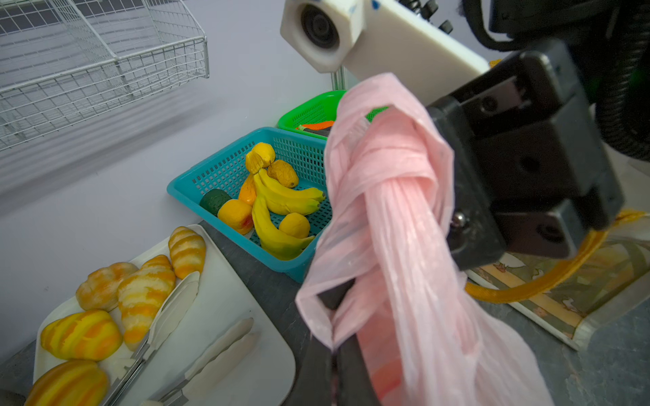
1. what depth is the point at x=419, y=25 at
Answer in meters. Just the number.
0.091
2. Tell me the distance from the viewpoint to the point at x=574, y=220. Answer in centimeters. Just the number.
7.8
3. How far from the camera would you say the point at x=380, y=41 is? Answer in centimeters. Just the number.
10.1
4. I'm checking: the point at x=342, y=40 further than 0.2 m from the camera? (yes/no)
no
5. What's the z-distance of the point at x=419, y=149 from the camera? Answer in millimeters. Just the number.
75
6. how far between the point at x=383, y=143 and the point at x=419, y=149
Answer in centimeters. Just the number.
1.2
